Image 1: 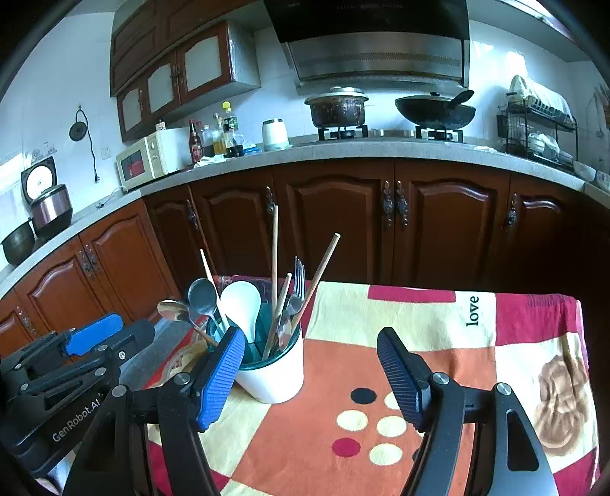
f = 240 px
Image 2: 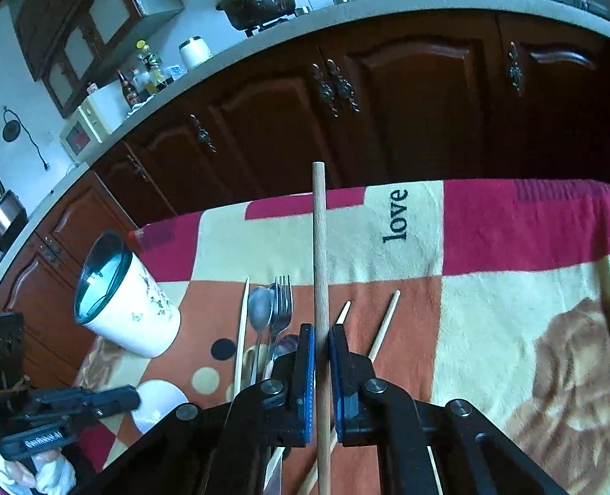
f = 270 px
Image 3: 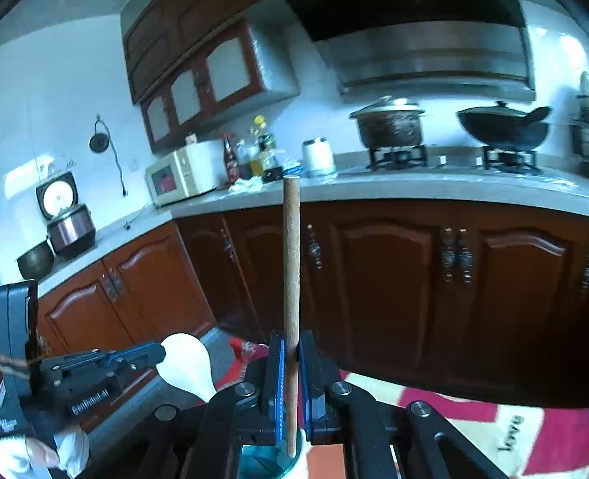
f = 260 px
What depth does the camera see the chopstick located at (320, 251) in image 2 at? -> 13.1 cm.
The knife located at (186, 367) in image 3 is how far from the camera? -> 20.6 cm.
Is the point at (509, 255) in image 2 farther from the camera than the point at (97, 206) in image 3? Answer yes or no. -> No.
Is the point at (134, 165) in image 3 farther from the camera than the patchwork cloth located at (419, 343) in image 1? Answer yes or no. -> Yes.
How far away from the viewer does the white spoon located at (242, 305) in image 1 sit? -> 30.5 cm.
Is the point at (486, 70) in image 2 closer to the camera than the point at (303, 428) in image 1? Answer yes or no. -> No.
